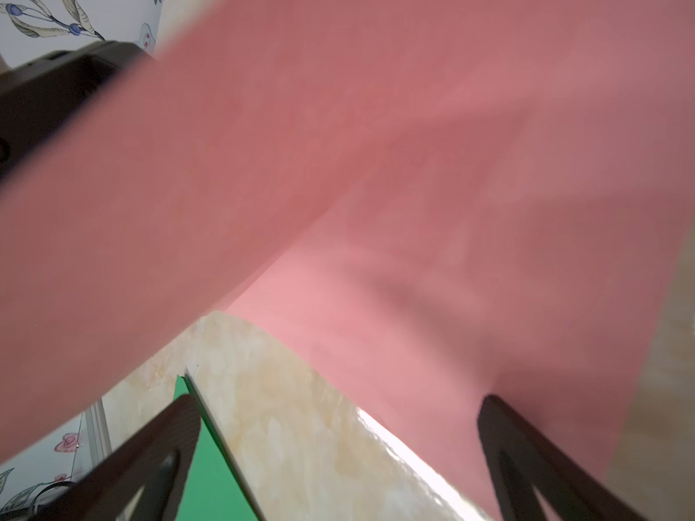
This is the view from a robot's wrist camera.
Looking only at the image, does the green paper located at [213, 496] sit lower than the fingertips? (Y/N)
Y
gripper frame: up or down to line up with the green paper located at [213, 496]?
Down
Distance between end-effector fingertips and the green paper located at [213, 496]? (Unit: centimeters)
17.3 centimeters
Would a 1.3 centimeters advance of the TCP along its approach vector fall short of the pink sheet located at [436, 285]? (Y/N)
Y
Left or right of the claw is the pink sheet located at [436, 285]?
Right
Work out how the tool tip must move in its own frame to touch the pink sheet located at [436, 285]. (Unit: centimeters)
3.6 centimeters to the right, 2.8 centimeters up, 3.0 centimeters forward
